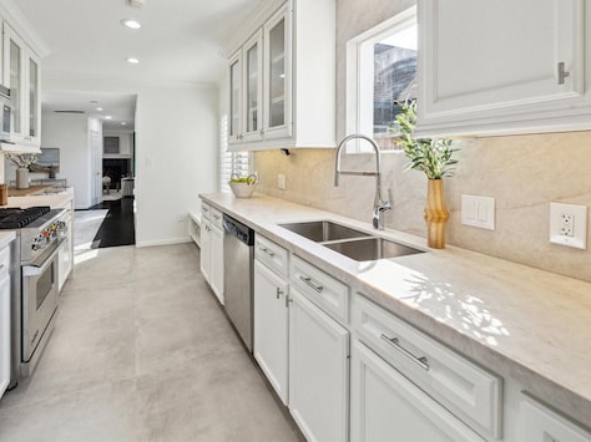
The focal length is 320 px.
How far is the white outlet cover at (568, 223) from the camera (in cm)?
103.1
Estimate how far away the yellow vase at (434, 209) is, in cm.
138.9
